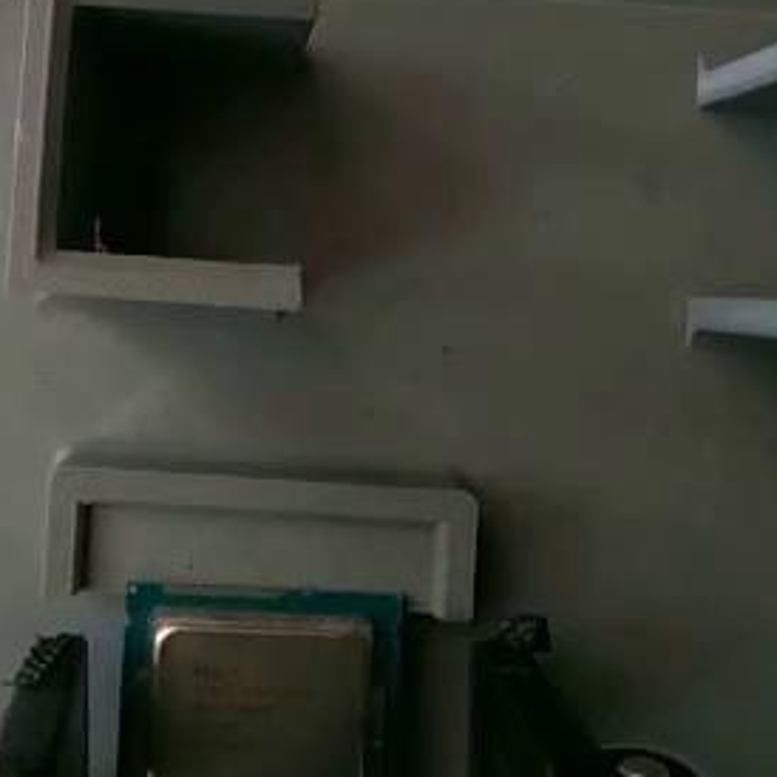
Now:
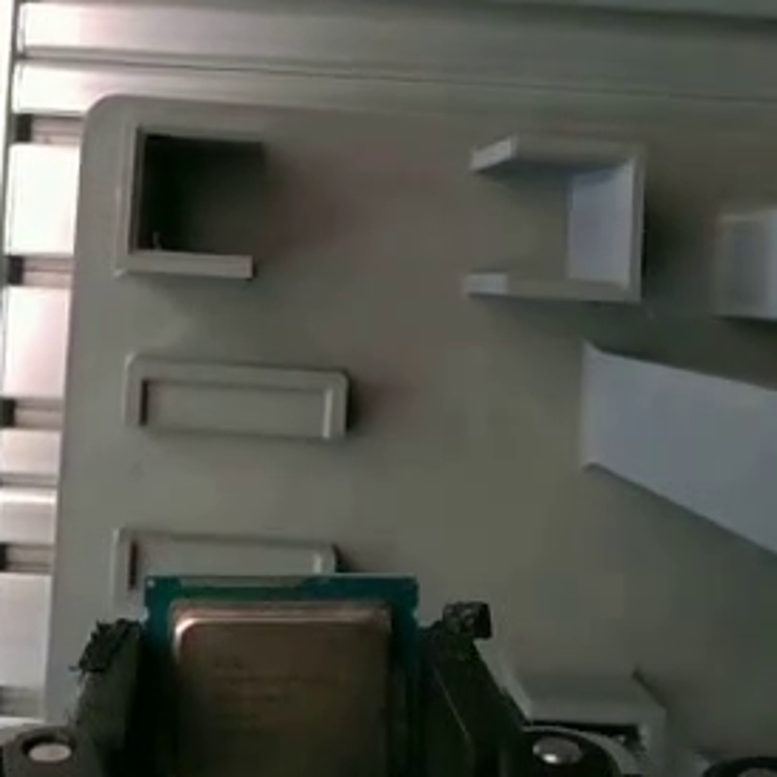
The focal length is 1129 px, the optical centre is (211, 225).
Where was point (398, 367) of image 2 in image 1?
[565, 472]
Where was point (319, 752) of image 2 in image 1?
moved
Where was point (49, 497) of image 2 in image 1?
out of view
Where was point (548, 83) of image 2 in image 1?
out of view
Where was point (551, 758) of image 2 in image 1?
on the gripper
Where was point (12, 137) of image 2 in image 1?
out of view
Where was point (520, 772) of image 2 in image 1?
on the gripper
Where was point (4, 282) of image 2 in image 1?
out of view
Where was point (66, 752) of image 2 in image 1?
on the gripper
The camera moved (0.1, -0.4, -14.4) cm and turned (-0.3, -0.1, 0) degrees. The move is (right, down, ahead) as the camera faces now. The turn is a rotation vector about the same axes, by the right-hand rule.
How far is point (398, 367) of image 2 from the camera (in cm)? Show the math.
In image 1: (565, 472)
Lens distortion: small
Corrected for the turn = (565, 472) rotated by (0.3, 0.1, 0) degrees = (567, 466)
Disparity in x = 567 − 398 = 169 px
Pixels from centre = 567 − 211 = 356 px
Depth = (focal length × move right − pixels from centre × move ahead) / disparity = (1129 × 0.1 − 356 × (-14.4)) / 169 = (112.9 − (-5126.4)) / 169 = 5239.3 / 169 = 31.0 cm
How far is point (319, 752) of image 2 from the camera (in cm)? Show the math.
In image 1: it moved, so can't triangulate
Depth ≈ 14.9 cm
